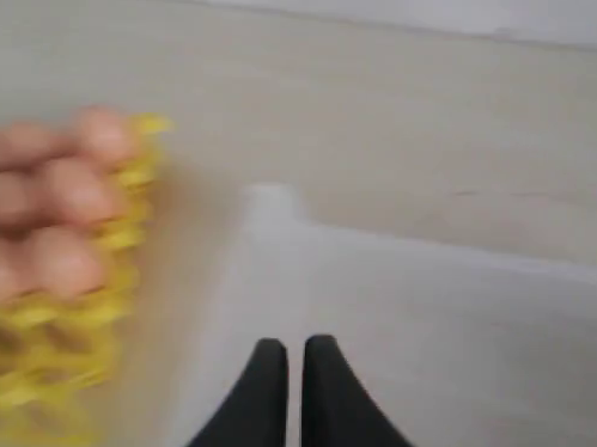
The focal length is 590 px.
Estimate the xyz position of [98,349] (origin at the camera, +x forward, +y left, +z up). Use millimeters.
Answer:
(323, 109, -69)

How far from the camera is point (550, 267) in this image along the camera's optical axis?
0.925 feet

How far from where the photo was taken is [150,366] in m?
0.340

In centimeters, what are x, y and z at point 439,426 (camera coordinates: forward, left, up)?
(26.4, -6.3, -9.0)

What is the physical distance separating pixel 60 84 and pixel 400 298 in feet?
1.274

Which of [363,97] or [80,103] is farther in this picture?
[80,103]

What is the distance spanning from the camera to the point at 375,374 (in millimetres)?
288

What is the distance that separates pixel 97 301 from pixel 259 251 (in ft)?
0.320

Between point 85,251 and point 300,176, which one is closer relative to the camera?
point 85,251

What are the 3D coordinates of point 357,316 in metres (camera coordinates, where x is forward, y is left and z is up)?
(0.307, -0.031, -0.048)

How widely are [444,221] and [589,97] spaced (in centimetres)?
10.9

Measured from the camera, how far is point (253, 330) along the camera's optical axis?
30.7 centimetres

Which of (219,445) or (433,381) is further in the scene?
(433,381)

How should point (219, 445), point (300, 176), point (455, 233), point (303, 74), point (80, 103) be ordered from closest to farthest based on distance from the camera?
point (219, 445) → point (455, 233) → point (300, 176) → point (303, 74) → point (80, 103)

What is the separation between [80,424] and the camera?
327mm

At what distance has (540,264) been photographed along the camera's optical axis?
285mm

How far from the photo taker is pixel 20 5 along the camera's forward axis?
64.4cm

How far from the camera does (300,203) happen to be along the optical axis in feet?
1.187

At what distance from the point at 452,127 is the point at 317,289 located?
12.8cm

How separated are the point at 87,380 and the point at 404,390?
17.6cm

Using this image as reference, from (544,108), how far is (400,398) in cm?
18.4

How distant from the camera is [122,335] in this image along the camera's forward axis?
359 millimetres

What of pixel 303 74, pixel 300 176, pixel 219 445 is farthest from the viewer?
pixel 303 74
